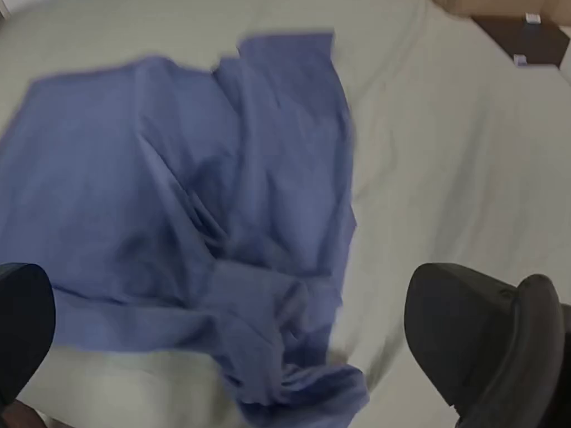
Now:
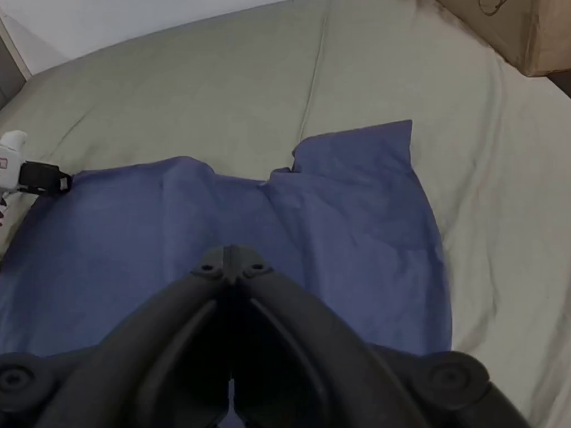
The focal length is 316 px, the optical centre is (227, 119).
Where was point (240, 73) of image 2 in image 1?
out of view
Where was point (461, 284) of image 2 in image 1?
[363, 141]
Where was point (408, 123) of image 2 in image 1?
[331, 32]
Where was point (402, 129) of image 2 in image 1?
[326, 36]
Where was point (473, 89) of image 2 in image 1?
[397, 18]
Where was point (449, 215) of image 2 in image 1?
[357, 96]
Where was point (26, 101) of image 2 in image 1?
[4, 33]
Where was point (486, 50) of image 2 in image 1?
out of view
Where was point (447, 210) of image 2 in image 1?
[356, 92]
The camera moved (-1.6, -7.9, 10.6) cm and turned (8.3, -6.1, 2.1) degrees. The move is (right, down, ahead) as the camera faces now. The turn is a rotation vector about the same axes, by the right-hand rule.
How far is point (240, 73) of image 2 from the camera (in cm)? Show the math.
In image 1: out of view, so can't triangulate
Depth by eye ≈ 60.9 cm
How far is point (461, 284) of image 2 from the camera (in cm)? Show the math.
In image 1: (363, 141)
Lens distortion: too large to triangulate
Depth by eye ≈ 20.1 cm
